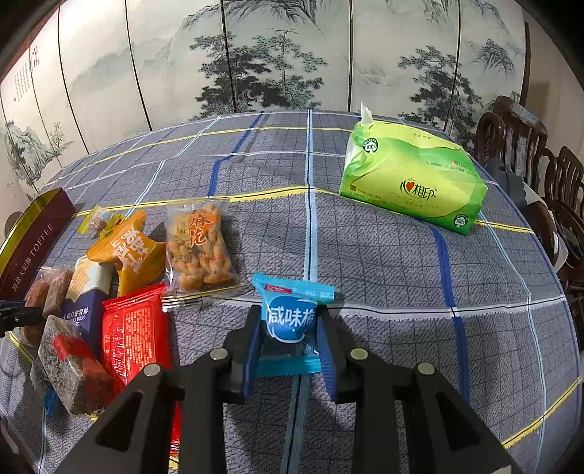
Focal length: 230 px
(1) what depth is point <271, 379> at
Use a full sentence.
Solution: Point <271, 379> lies at roughly 0.105 m from the camera.
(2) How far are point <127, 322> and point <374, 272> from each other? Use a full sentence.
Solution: Taking depth into account, point <127, 322> and point <374, 272> are 0.169 m apart.
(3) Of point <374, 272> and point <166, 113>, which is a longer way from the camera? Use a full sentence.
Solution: Comparing point <166, 113> and point <374, 272>, the more distant object is point <166, 113>.
